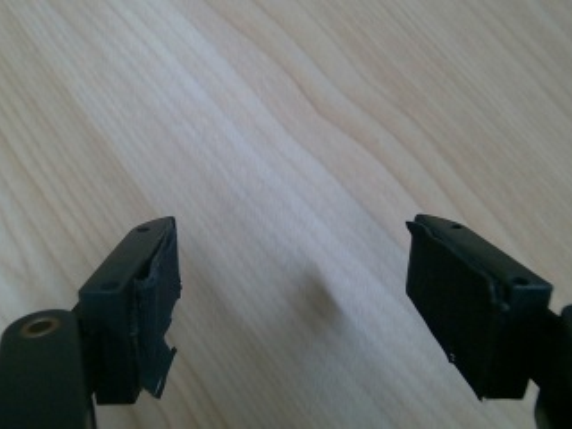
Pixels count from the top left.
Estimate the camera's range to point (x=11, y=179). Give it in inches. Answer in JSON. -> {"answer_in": 4.1}
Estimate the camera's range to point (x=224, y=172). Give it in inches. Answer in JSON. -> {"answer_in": 5.0}
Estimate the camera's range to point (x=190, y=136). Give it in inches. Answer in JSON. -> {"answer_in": 4.9}
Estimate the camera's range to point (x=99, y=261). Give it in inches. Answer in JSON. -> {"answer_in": 4.2}
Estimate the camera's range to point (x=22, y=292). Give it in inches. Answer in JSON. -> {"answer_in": 3.8}
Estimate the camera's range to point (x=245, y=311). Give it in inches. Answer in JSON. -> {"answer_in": 4.5}
